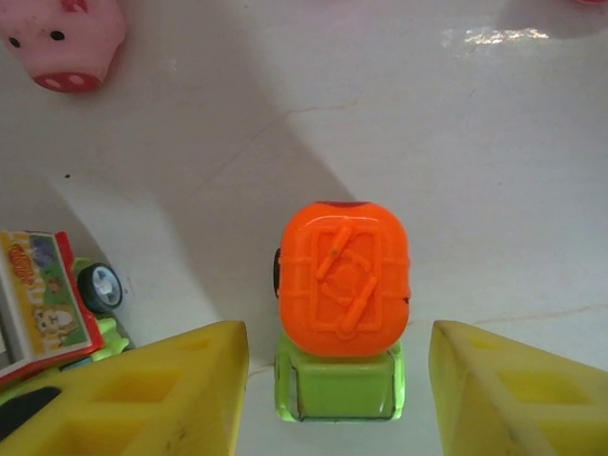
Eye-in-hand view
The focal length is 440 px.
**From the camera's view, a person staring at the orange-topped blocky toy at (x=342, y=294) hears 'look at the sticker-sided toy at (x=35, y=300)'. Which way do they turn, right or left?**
left

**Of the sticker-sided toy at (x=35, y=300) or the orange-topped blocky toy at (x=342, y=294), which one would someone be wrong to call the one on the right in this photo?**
the sticker-sided toy

